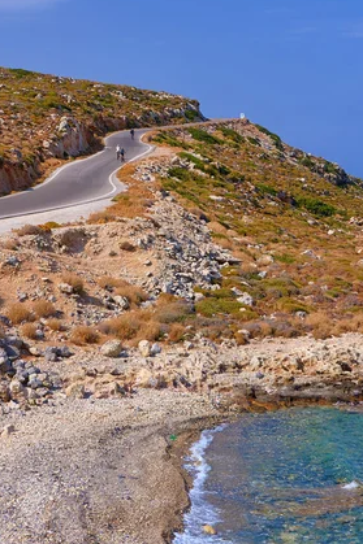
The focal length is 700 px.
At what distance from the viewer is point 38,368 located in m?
18.6

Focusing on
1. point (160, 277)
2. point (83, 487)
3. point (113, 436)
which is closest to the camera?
point (83, 487)

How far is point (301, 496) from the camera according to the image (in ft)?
41.8

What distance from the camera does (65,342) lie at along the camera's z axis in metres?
21.5

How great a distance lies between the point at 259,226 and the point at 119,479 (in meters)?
31.5

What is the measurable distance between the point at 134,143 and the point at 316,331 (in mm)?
43530

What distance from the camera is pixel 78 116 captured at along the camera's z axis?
67468 mm

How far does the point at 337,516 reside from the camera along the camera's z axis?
12.0 meters

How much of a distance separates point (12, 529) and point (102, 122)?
64.5m

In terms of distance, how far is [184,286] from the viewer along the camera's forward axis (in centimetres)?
2751

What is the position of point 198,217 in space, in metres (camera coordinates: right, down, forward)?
(0.94, -3.03, 38.64)

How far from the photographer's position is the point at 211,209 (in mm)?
42693

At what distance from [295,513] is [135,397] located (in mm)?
6556

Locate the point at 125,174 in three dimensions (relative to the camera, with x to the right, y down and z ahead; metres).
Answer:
(-3.66, -6.39, 45.77)

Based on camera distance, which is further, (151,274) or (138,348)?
(151,274)

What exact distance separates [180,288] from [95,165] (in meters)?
26.9

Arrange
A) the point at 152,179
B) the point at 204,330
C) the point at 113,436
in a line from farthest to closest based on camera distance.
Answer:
the point at 152,179 → the point at 204,330 → the point at 113,436

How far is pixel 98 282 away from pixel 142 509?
580 inches

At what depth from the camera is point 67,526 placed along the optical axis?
10.6 m

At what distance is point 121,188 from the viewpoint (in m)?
41.0

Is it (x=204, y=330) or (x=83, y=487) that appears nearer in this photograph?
(x=83, y=487)

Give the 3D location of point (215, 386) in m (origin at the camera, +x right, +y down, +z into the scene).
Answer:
(0.92, 3.10, 19.19)

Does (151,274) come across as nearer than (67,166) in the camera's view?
Yes
